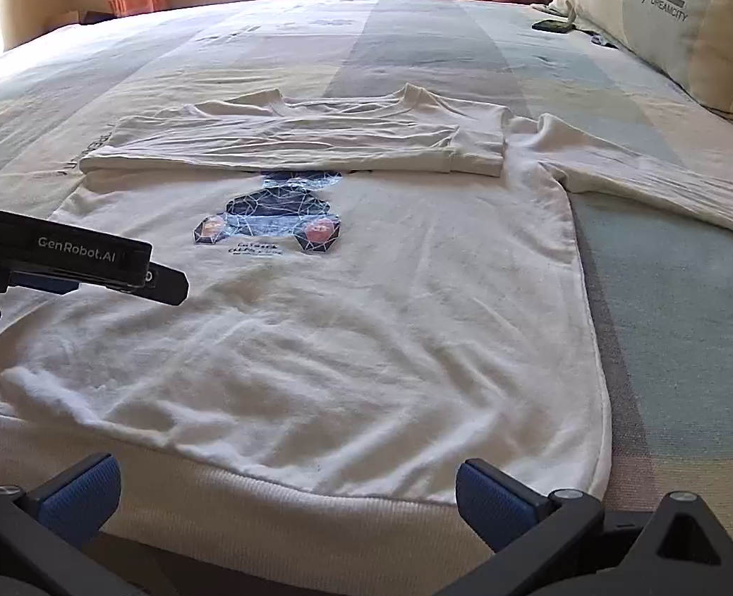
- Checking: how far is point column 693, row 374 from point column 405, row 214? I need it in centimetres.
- around 22.3 centimetres
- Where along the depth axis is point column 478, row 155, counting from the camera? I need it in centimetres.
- around 43.1 centimetres
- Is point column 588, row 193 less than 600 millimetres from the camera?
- yes
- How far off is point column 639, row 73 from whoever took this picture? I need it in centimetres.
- around 77.3 centimetres
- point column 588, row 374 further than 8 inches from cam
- yes
